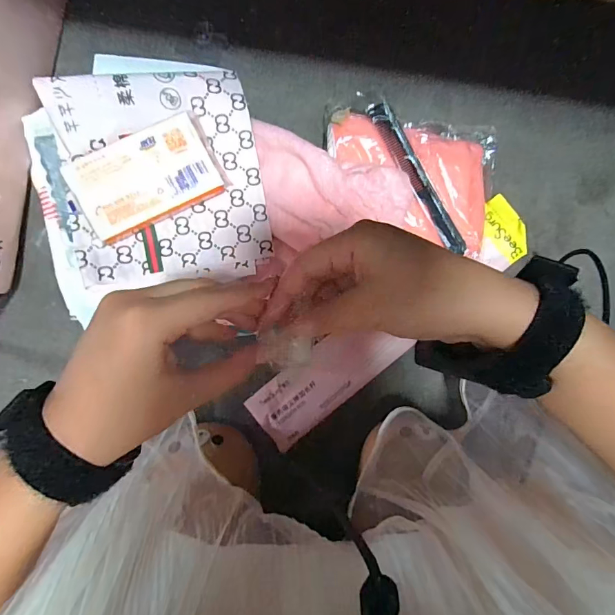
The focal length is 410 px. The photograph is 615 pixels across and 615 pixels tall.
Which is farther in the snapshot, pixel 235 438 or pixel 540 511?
pixel 235 438

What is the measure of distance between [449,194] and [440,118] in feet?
0.333

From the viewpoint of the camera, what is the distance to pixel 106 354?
192 mm

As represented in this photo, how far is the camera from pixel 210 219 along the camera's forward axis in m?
0.377

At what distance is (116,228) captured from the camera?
1.141ft

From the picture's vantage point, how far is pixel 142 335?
0.633 ft

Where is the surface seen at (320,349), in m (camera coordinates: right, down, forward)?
(0.015, 0.047, 0.468)

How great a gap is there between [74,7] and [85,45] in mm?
34

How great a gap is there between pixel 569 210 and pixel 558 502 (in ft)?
1.147

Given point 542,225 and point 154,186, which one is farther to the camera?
point 542,225

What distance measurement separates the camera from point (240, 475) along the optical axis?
1.441ft

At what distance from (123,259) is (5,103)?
0.193 m

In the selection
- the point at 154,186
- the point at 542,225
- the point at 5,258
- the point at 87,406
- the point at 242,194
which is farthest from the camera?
the point at 542,225

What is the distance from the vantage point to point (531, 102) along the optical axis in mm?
457

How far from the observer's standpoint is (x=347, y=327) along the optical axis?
224 mm

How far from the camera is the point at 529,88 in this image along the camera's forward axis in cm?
45.6

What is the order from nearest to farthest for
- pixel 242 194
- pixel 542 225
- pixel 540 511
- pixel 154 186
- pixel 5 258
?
pixel 540 511, pixel 154 186, pixel 242 194, pixel 5 258, pixel 542 225

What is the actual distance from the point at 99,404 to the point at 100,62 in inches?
16.11

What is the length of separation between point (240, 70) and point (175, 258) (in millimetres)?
227

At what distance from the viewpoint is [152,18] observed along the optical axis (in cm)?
43.2

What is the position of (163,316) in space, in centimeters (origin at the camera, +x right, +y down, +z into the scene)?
(-6.8, 0.4, 19.8)

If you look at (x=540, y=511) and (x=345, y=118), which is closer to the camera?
(x=540, y=511)

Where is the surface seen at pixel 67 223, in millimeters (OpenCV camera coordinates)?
(-206, -73, 362)
